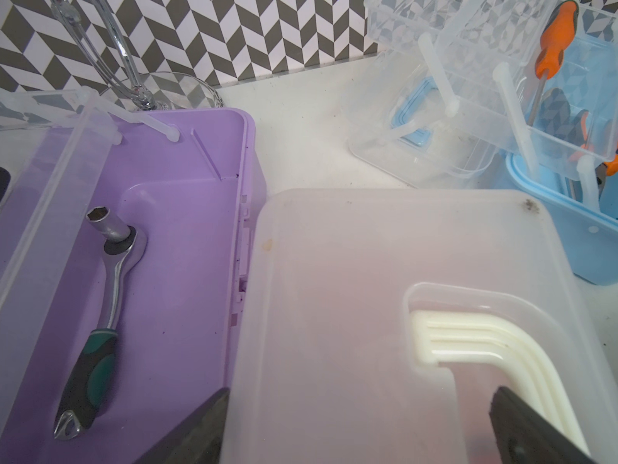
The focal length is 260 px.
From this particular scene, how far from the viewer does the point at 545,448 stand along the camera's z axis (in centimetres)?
5.2

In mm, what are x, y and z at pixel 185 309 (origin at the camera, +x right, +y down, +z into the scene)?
(-102, 62, 233)

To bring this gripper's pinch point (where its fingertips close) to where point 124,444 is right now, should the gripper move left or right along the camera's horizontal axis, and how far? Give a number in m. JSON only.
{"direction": "left", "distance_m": 0.137}

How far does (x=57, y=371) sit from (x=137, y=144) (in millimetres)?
179

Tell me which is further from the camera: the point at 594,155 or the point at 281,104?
the point at 281,104

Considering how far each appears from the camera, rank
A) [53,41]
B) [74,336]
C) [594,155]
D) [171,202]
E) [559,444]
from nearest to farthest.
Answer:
[559,444] → [594,155] → [74,336] → [171,202] → [53,41]

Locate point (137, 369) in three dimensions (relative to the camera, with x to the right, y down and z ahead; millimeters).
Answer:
(-128, 98, 212)

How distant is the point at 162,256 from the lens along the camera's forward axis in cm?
26.0

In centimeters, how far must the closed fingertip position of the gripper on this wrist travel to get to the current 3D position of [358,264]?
5.0

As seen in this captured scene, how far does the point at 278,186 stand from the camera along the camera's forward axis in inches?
11.70

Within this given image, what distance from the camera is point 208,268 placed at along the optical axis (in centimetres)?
24.9

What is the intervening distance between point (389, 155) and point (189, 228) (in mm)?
223

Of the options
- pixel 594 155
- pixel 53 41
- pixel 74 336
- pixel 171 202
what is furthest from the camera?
pixel 53 41

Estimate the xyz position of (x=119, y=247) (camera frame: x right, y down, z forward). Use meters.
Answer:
(-0.165, 0.014, 0.254)

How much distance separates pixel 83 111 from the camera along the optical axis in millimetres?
204

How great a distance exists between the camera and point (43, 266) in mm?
172

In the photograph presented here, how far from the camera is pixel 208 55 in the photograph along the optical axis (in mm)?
382

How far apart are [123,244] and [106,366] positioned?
9.6 cm

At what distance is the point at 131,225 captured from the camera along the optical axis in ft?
0.914

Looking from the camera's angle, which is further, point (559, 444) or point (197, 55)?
point (197, 55)

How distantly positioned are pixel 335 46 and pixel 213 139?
10.76 inches

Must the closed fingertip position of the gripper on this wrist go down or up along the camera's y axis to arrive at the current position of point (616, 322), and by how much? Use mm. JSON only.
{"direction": "down", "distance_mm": 24}

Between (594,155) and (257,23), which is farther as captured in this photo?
(257,23)

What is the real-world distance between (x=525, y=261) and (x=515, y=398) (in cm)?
6.5

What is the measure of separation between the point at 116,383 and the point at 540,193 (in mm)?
354

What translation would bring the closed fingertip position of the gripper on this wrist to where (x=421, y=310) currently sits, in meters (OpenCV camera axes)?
(0.036, -0.022, 0.014)

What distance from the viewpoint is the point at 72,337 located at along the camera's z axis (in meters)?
0.229
